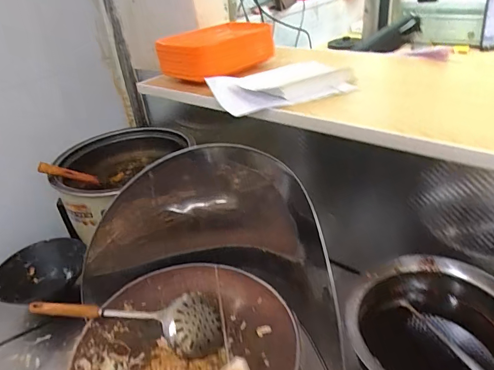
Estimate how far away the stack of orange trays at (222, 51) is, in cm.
72.7
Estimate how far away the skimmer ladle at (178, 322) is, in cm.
71.5
